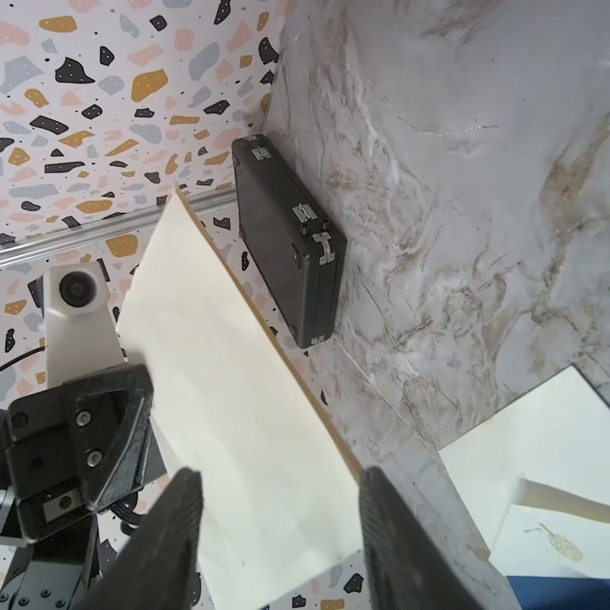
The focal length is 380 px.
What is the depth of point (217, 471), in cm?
15.2
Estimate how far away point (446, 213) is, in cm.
30.6
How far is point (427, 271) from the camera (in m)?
0.349
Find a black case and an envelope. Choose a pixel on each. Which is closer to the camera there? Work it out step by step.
Black case: at (287, 237), depth ≈ 50.7 cm
Envelope: at (217, 374), depth ≈ 13.8 cm
Compare the depths: 13.8 < 50.7
Answer: envelope
